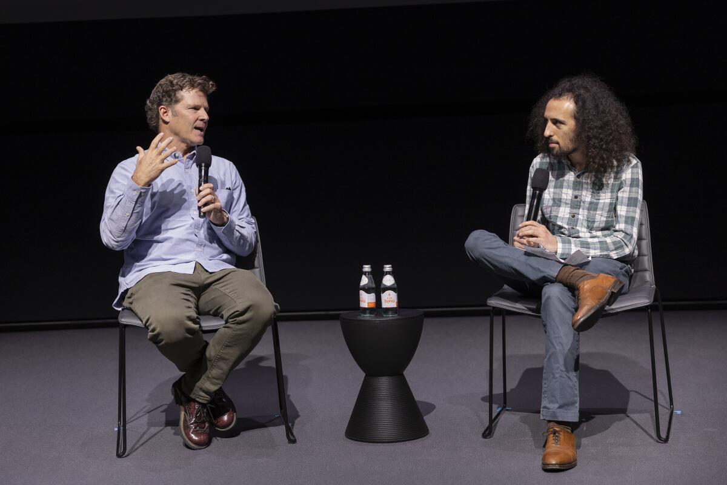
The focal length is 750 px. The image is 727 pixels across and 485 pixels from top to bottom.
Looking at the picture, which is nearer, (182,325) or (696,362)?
(182,325)

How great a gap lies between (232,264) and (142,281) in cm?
35

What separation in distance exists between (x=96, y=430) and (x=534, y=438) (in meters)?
1.56

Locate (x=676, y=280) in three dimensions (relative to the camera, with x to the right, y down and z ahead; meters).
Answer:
(2.05, 0.25, 4.94)

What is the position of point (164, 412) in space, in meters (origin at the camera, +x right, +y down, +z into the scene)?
(-0.78, 0.67, 2.96)

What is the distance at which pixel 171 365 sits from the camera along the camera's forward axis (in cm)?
382

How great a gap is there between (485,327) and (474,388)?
1.51 meters

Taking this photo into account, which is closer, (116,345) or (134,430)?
(134,430)

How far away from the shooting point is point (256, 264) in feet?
9.30

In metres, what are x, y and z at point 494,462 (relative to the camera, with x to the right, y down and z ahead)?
(0.39, 0.66, 2.27)

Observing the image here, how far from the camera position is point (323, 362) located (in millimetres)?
3787

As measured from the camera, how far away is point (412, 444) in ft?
8.07

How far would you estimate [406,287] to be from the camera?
507 cm

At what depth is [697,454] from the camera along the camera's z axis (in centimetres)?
227

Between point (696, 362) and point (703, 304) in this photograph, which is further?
point (703, 304)

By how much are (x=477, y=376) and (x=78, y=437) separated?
1686 millimetres

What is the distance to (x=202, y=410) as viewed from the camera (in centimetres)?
253

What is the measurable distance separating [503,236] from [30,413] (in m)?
3.05

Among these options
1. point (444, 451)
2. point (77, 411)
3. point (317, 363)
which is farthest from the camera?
point (317, 363)

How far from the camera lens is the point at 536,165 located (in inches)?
110

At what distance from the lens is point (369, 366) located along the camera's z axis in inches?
98.2

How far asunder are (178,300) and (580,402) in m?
1.57

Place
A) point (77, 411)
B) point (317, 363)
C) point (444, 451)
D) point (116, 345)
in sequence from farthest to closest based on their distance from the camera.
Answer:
point (116, 345) → point (317, 363) → point (77, 411) → point (444, 451)
